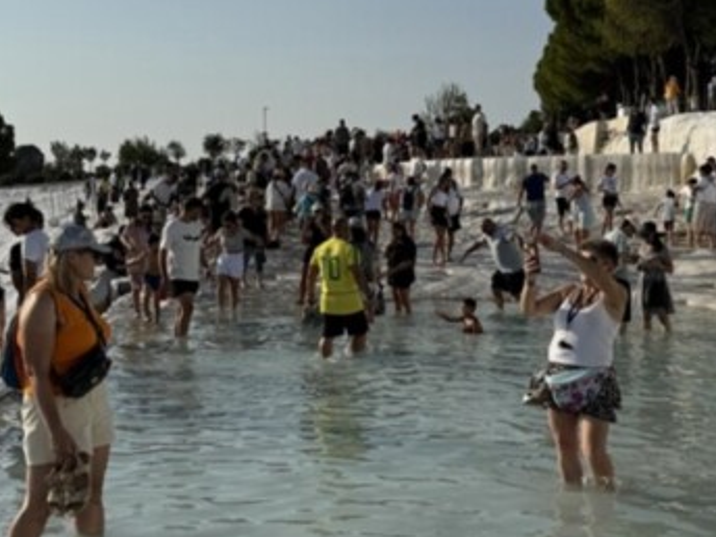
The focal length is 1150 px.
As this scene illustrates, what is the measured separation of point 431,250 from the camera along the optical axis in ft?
79.5

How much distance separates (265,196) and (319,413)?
17.3 m

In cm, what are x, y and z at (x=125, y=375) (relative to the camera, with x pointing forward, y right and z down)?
(1159, -233, 108)

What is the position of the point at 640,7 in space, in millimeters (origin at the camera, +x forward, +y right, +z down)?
(43535, 10769, -9974)

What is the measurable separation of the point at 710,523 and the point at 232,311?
1140 cm

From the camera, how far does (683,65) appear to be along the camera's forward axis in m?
54.0

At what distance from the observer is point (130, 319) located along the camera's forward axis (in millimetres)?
16308

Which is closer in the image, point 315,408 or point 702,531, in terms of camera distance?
point 702,531

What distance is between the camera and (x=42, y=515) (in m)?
5.53

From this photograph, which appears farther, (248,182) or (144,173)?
(144,173)

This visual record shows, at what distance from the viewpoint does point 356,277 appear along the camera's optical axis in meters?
12.1

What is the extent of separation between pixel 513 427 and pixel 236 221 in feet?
27.5

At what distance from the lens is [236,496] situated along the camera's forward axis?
6.81m

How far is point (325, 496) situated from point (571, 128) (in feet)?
108

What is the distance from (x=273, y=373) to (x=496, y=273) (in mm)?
4603

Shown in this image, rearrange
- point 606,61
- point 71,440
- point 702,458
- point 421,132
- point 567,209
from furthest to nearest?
point 606,61, point 421,132, point 567,209, point 702,458, point 71,440

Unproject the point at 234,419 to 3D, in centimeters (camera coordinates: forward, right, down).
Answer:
(924, -99, 121)

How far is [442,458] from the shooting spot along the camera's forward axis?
305 inches

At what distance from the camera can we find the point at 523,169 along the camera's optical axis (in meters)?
30.8

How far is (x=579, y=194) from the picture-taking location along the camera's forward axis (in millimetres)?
20555

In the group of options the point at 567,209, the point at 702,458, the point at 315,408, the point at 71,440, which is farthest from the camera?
the point at 567,209

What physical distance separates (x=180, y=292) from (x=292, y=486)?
7.48 meters

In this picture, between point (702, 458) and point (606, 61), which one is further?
point (606, 61)
